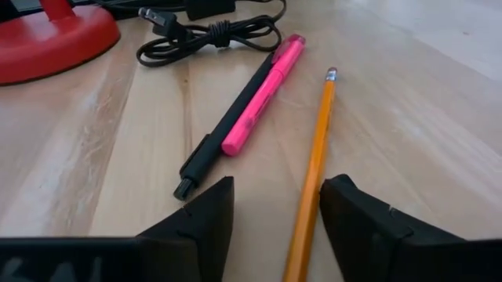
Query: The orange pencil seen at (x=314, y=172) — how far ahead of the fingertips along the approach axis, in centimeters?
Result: 0.6 cm
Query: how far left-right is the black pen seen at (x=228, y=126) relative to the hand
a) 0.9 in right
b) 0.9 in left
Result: b
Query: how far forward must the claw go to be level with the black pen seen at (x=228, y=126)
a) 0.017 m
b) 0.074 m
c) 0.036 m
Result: c
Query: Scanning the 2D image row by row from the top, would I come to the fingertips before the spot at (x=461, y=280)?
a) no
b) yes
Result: b
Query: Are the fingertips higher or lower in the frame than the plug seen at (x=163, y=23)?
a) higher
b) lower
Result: b
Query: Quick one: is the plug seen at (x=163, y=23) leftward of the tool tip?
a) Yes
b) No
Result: a
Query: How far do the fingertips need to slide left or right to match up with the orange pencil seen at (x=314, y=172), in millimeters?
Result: 17 mm right
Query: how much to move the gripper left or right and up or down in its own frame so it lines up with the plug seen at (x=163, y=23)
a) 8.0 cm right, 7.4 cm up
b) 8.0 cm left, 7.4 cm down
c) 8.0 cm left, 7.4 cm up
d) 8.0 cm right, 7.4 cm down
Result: c
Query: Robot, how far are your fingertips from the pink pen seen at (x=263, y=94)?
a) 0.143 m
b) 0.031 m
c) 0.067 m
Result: c
